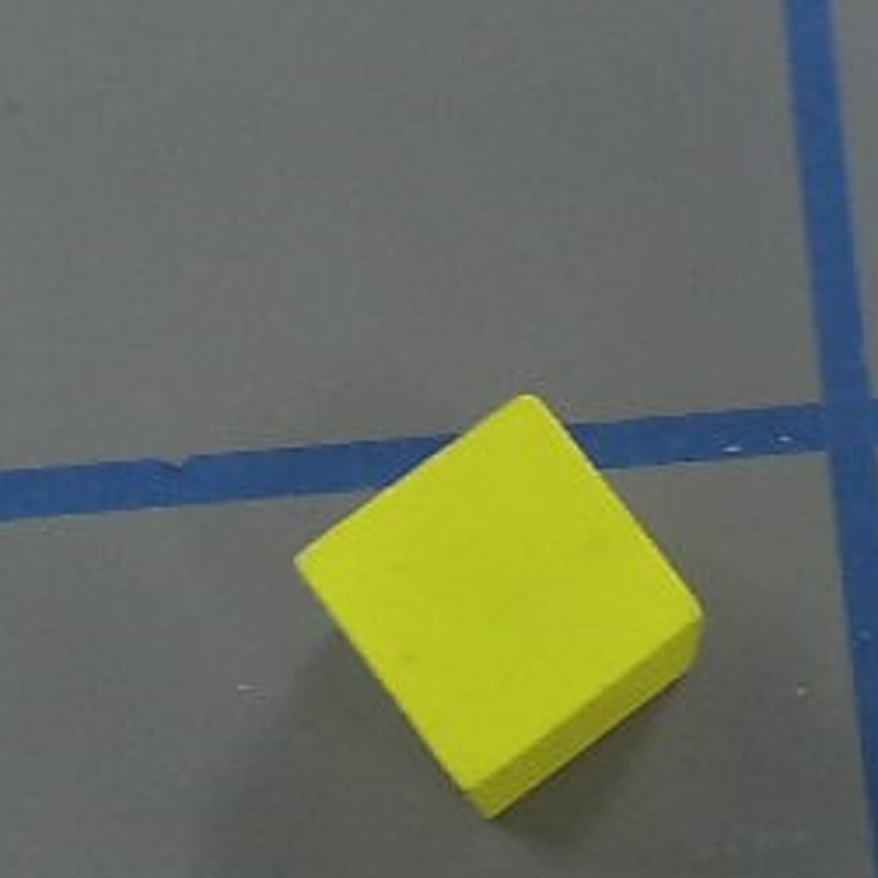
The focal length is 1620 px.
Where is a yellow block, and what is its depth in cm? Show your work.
Pixel: (494, 582)
Endpoints: (390, 690), (628, 511)
Apparent span = sqrt((628 - 390)^2 + (690 - 511)^2) = 298 px
Actual span ≈ 4.9 cm
Depth = focal length * actual span / apparent span = 1620 * 4.9 / 298 = 26.6 cm
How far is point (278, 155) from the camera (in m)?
0.331
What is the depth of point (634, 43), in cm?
33.9
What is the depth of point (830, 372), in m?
0.329
